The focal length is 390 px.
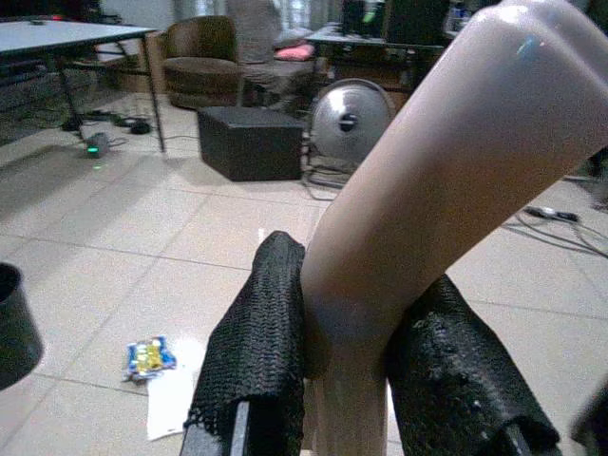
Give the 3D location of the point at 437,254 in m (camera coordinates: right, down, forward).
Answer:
(0.021, 0.005, 0.061)

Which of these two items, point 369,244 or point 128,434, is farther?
point 128,434

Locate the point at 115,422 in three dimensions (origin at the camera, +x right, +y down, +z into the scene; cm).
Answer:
(-41.6, 43.2, 84.4)

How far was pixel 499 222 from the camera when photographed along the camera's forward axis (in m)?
0.062

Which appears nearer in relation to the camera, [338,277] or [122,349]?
[338,277]

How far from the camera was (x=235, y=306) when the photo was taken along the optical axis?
69 millimetres

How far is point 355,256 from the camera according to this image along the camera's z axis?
6.3 centimetres

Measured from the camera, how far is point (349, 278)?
0.064 m

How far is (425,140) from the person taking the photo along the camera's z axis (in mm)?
59

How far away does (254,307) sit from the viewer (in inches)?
2.49

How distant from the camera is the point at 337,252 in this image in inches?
2.57

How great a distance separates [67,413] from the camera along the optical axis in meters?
0.856

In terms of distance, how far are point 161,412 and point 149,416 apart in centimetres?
2.7

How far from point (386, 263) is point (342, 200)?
0.014m

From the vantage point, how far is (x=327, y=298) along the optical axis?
0.068 m

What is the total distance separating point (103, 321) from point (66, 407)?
25.6 centimetres

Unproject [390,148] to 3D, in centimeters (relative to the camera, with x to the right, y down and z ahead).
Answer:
(1.4, -1.2, 6.2)

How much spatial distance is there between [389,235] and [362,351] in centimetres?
2.5

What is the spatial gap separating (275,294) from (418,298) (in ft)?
0.081
